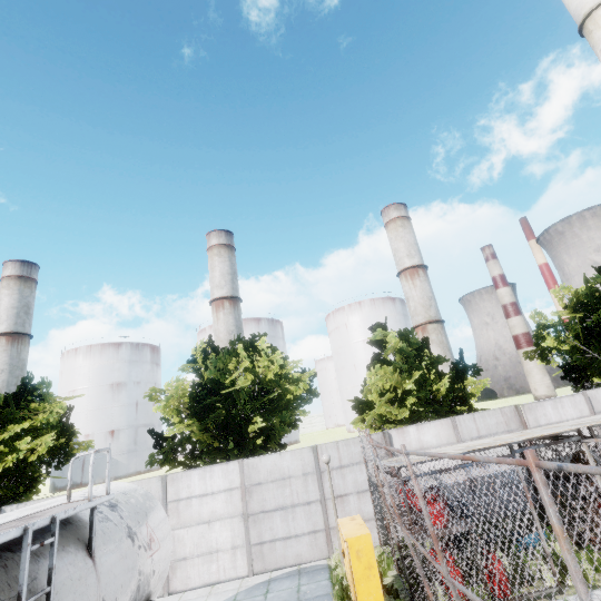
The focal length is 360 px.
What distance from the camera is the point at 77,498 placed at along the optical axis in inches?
305

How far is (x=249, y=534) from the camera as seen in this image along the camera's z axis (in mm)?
13609

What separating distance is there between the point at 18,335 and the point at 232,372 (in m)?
65.1

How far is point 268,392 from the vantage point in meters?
18.9

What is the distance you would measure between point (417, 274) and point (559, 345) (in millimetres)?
47359

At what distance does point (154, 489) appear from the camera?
558 inches

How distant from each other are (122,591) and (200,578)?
7.86m

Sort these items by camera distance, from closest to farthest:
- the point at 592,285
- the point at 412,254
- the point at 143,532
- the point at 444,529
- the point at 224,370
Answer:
the point at 143,532 < the point at 444,529 < the point at 224,370 < the point at 592,285 < the point at 412,254

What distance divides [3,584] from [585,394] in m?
18.6

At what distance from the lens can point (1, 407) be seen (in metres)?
16.5

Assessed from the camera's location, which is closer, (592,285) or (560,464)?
(560,464)

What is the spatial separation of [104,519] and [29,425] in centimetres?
1319

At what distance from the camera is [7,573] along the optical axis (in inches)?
195

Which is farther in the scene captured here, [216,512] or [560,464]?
[216,512]

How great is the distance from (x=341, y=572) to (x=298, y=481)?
3202 mm

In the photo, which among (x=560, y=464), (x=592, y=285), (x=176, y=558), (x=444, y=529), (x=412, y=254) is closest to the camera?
(x=560, y=464)

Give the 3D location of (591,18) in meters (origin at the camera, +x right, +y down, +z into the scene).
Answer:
(17.86, -17.32, 19.88)

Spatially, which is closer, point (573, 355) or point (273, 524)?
point (273, 524)

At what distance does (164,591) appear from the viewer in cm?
1316

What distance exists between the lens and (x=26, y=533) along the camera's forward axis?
15.6ft

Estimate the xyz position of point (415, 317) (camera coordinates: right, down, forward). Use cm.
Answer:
(2101, 291, 6373)

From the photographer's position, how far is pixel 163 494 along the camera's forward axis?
14.1 metres

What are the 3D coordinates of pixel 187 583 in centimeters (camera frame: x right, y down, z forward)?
(-387, 978, 1325)
